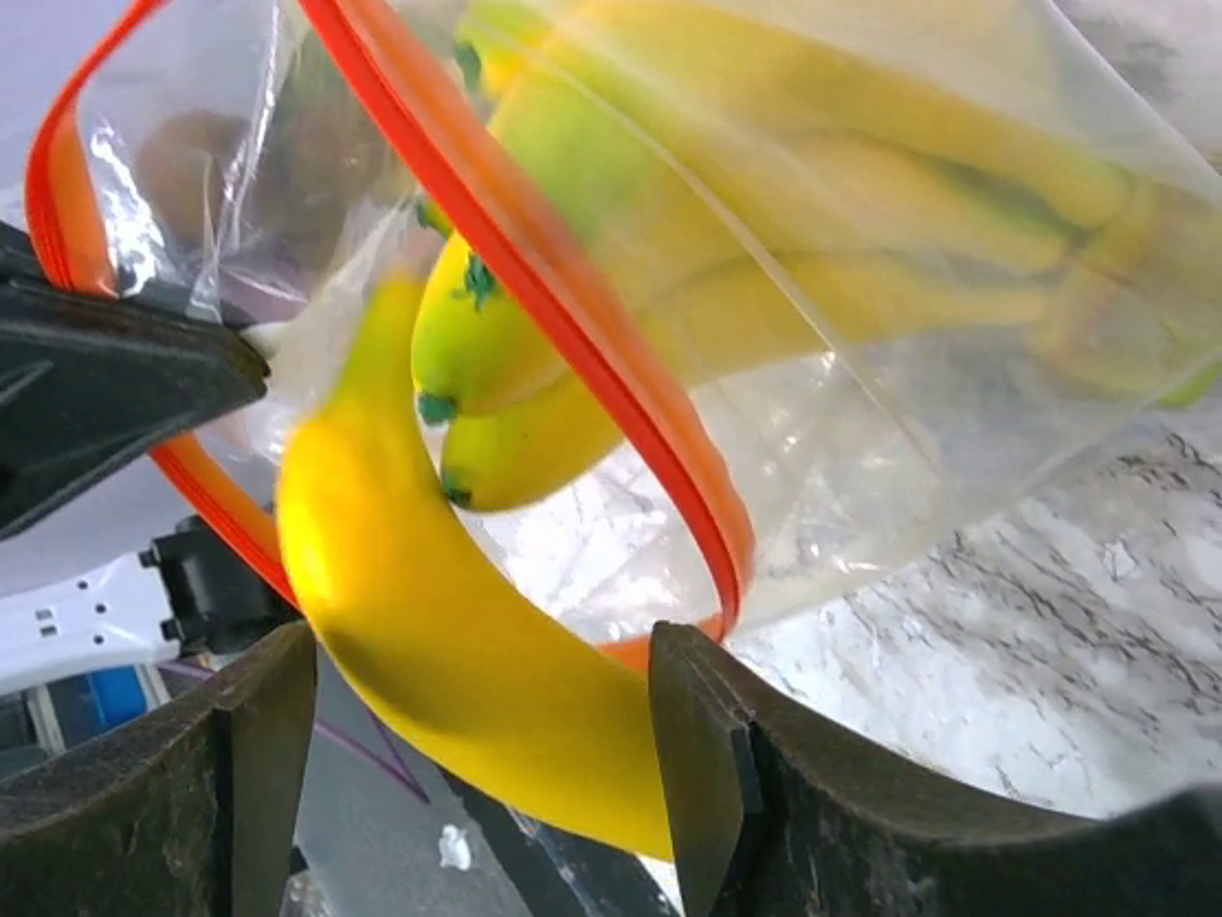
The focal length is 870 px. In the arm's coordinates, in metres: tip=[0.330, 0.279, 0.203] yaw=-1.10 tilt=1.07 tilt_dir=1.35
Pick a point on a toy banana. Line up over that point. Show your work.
Toy banana: at (482, 680)
Spot straight below the gripper: (994, 490)
Error right in the picture ≈ 0.012 m, ignoring height (the point only appears left of the landing spot because of the viewpoint)
Error up in the picture ≈ -0.001 m
Picture right, in the arm's axes = (cos(yaw), sin(yaw)) = (cos(-1.10), sin(-1.10)) = (0.454, -0.891)
Picture up, in the arm's axes = (-sin(yaw), cos(yaw)) = (0.891, 0.454)
Move = error right × picture right + error up × picture up = 0.012 × (0.454, -0.891) + (-0.001) × (0.891, 0.454) = (0.005, -0.011) m
Target = tip + move = (0.330, 0.279) + (0.005, -0.011) = (0.335, 0.268) m
Distance to move = √(0.005² + (-0.011)²) = 0.012 m
Lined up already (within 0.02 m)? 0.012 < 0.02, so yes
